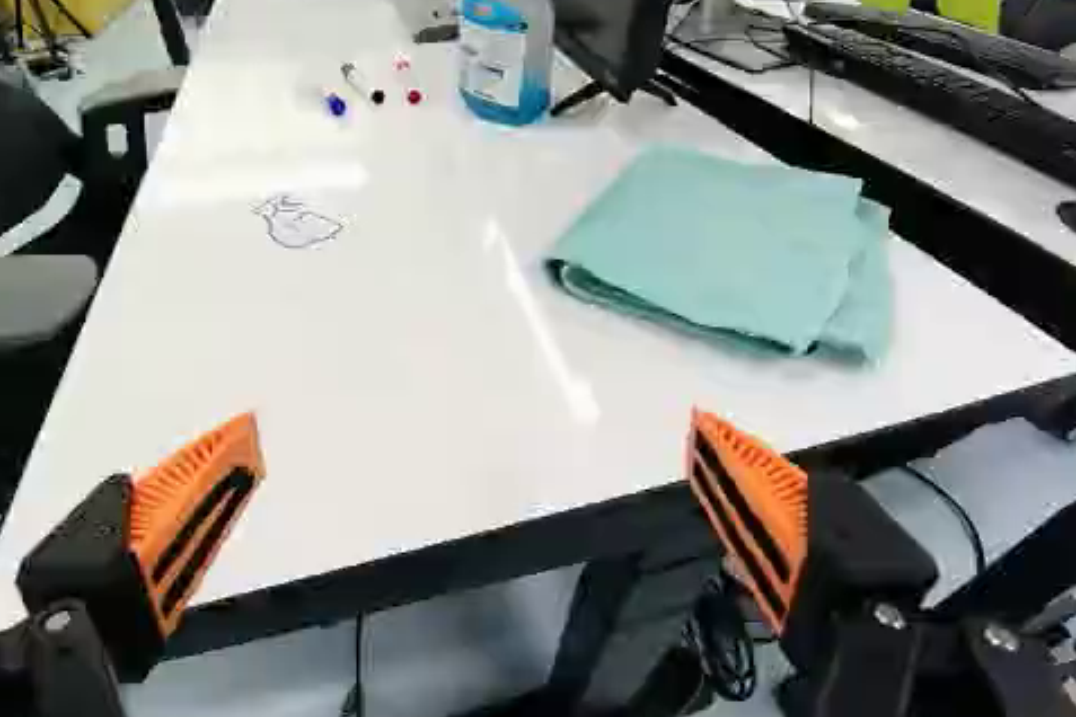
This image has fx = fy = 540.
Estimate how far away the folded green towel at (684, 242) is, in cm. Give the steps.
Real size ≈ 21.6 cm
Opposite edges: (571, 223), (889, 278)
Size in pixels = √((889 − 571)² + (278 − 223)²) = 323 px
Depth = focal length × real size ÷ size in pixels = 540 × 21.6 ÷ 323 = 36.1 cm
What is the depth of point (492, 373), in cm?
31.1
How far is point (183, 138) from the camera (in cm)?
56.6
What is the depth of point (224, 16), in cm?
93.3
